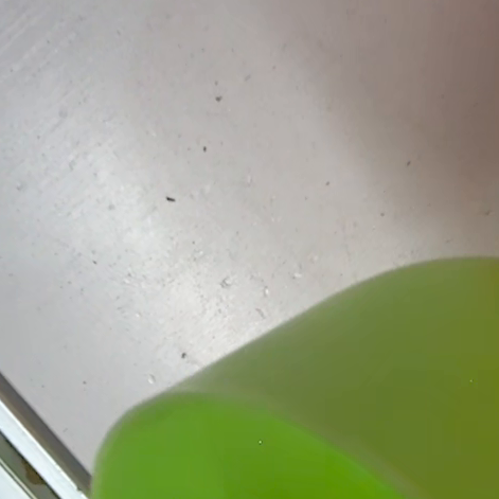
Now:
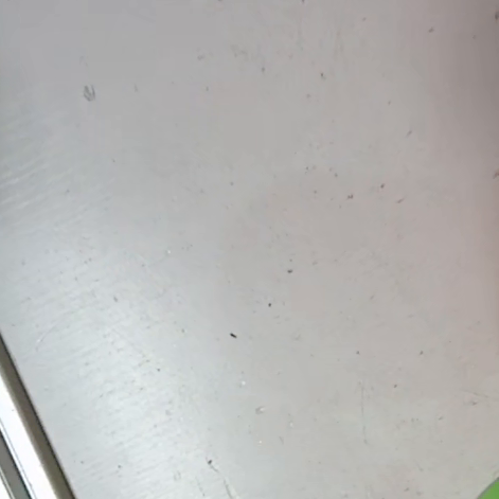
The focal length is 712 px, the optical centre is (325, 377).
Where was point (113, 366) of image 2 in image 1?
[42, 269]
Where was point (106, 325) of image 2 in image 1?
[18, 223]
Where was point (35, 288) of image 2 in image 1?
out of view
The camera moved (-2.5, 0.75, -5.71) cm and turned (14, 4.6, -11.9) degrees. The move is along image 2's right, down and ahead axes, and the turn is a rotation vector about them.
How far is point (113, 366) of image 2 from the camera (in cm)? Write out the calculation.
Same point in image 1: (42, 269)
Lens distortion: small, but non-square pixels can throw off triangulation
Depth by eye ≈ 29.6 cm
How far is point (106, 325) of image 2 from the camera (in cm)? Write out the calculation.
Same point in image 1: (18, 223)
Lens distortion: small, but non-square pixels can throw off triangulation
Depth by eye ≈ 29.4 cm
